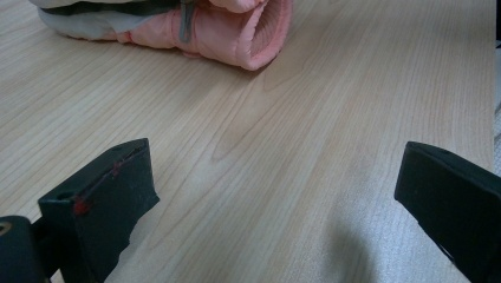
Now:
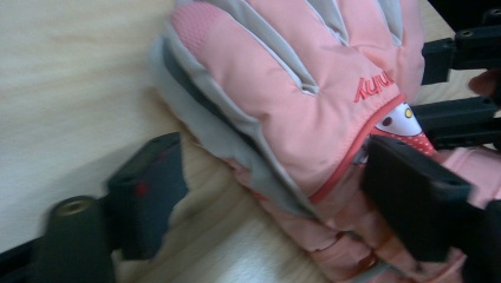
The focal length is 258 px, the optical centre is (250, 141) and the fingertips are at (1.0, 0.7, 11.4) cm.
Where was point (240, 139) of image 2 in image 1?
[114, 10]
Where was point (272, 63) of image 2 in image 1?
out of view
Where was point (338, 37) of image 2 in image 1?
out of view
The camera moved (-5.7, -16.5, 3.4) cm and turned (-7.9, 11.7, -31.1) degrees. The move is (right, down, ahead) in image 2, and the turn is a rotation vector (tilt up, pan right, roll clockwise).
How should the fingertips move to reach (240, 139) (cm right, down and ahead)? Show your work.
Same point in image 1: (114, 10)
Lens distortion: small
With the camera's turn undone = (114, 10) rotated by (7.9, -11.7, 31.1) degrees = (145, -138)
Disparity in y = -138 − 139 = -277 px
Pixels from centre = -138 − 141 = -279 px
Depth = (focal length × move down − pixels from centre × move ahead) ÷ disparity = (258 × (-16.5) − (-279) × 3.4) ÷ (-277) = (-4257 − (-948.6)) ÷ (-277) = -3308.4 ÷ (-277) = 11.9 cm
Right of the camera = (x − centre x) × depth ÷ focal length = (240 − 250) × 11.9 ÷ 258 = -0.5 cm
Down from the camera = (y − centre y) × depth ÷ focal length = (139 − 141) × 11.9 ÷ 258 = -0.1 cm
From the fingertips = (right, down, depth) − fingertips = (-0.5, -0.1, 11.9) − (1.0, 0.7, 11.4) = (-1.5, -0.8, 0.5) cm
Is that point where the fingertips would close? maybe
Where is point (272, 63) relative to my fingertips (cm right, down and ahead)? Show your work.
Same point in image 1: out of view, so can't triangulate
Depth by eye ≈ 11.1 cm
Right of the camera = (x − centre x) × depth ÷ focal length = (272 − 250) × 11.1 ÷ 258 = 0.9 cm
Down from the camera = (y − centre y) × depth ÷ focal length = (63 − 141) × 11.1 ÷ 258 = -3.4 cm
From the fingertips = (right, down, depth) − fingertips = (0.9, -3.4, 11.1) − (1.0, 0.7, 11.4) = (-0.1, -4.1, -0.3) cm
Is that point where the fingertips would close? no
